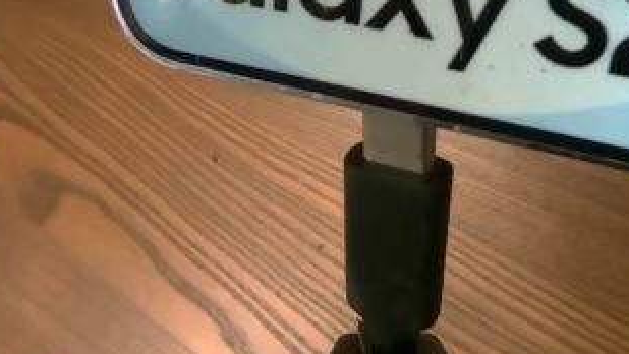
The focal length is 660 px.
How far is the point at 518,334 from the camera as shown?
1.080 feet

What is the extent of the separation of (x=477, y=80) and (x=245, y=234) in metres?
0.378

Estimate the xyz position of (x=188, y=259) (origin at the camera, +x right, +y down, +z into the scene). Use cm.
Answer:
(-8.2, 5.4, 45.8)

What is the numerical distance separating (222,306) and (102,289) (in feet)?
0.367

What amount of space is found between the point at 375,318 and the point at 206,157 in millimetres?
378

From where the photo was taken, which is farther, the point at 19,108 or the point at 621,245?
the point at 19,108

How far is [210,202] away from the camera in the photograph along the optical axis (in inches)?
17.85

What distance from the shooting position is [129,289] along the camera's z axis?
48.5cm

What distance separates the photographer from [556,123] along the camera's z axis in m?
0.061

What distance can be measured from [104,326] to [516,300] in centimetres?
29.9

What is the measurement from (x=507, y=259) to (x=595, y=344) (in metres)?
0.058

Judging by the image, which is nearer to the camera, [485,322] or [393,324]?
[393,324]

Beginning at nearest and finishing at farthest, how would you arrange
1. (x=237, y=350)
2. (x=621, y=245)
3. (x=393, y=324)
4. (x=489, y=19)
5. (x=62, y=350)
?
(x=489, y=19) → (x=393, y=324) → (x=621, y=245) → (x=237, y=350) → (x=62, y=350)

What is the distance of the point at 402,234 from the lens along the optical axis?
85 millimetres

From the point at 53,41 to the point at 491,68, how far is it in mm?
571

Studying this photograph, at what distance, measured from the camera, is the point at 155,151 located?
19.21 inches

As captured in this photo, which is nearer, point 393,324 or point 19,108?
point 393,324

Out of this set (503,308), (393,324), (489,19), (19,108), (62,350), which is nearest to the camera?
(489,19)

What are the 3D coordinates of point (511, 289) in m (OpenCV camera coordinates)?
(0.101, 0.057, 0.333)

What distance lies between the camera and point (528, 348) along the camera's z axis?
1.068ft

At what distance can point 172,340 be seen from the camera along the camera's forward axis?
1.498ft

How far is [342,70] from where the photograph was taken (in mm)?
69

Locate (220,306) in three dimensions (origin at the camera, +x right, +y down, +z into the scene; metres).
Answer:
(-0.057, 0.081, 0.437)
